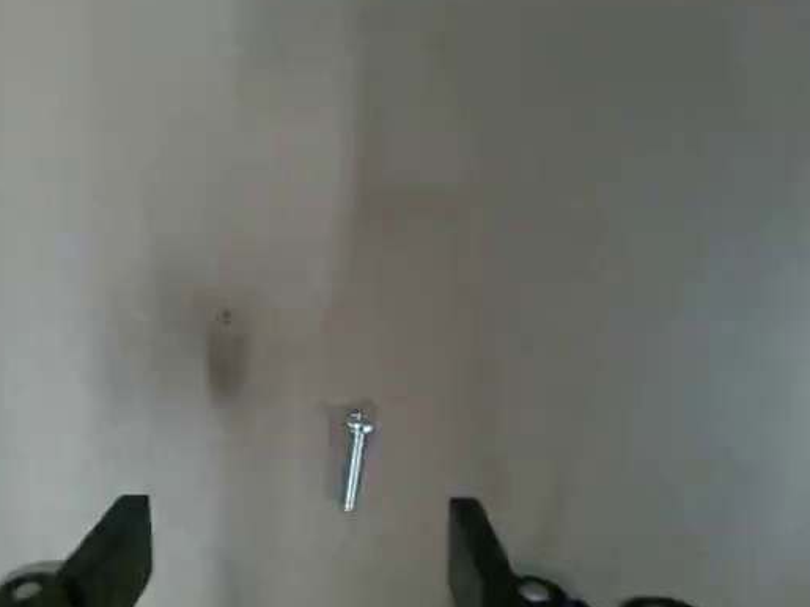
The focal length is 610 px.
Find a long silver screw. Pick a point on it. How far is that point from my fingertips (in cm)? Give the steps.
Where the fingertips would meet: pixel (302, 514), depth ≈ 15.6 cm
Long silver screw: pixel (360, 425), depth ≈ 19.3 cm
Ahead = object depth - fingertip depth = 19.3 - 15.6 = 3.7 cm
Right of the fingertips ≈ 1.7 cm
Down from the fingertips ≈ -1.6 cm
Straight-line distance = sqrt(ahead^2 + right^2 + down^2) = sqrt(3.7^2 + 1.7^2 + (-1.6)^2) = 4.4 cm
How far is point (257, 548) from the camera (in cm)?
20.3
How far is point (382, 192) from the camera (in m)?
0.179
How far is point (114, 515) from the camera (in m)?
0.131
